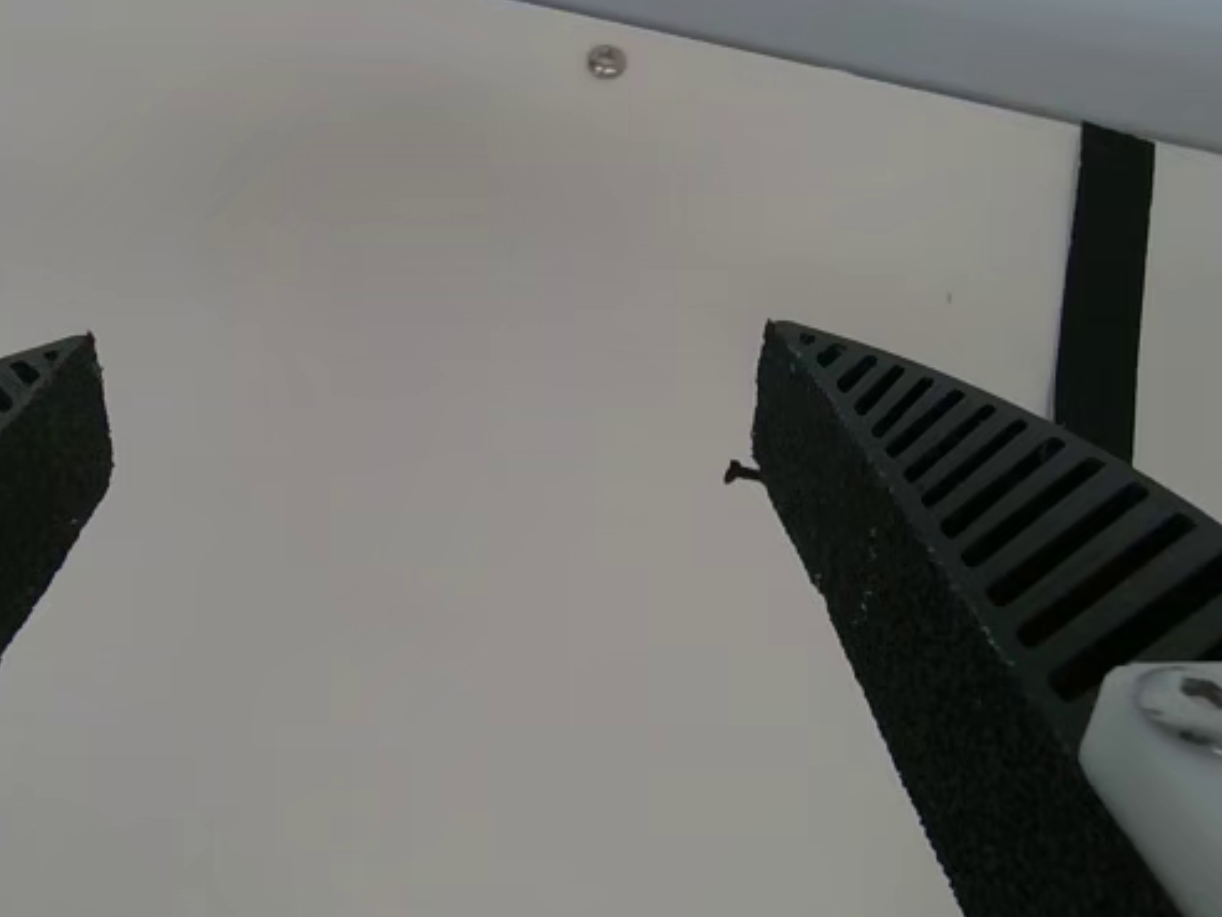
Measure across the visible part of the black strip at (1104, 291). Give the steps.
Actual size ≈ 2.5 cm
Endpoints: (1063, 288), (1140, 294)
Size in the image = √((1140 - 1063)² + (294 - 288)²) = 77 px
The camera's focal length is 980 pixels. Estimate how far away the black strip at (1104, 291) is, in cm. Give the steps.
Depth = focal length × actual size / size in the image = 980 × 2.5 / 77 = 31.8 cm
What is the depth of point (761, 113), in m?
0.346
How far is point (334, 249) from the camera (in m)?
0.333
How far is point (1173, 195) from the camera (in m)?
0.328
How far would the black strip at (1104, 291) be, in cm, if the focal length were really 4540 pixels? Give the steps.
Depth = focal length × actual size / size in the image = 4540 × 2.5 / 77 = 147.4 cm
